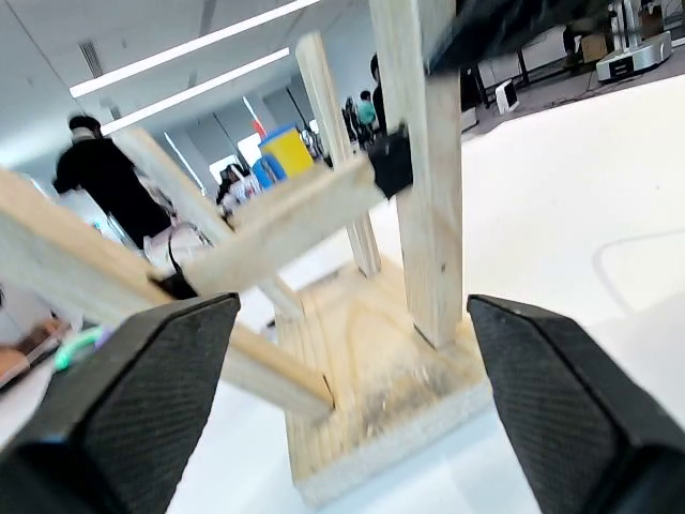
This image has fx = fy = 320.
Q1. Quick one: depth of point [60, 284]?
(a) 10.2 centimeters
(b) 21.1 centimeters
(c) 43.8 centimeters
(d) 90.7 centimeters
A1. a

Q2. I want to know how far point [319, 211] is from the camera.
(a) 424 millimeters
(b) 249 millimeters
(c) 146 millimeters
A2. c

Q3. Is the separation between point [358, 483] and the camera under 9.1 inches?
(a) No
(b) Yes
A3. b

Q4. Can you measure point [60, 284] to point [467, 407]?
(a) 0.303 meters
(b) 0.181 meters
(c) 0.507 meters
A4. b

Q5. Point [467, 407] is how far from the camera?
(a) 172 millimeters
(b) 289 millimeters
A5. a

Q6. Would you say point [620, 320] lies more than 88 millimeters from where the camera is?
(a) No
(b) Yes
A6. b

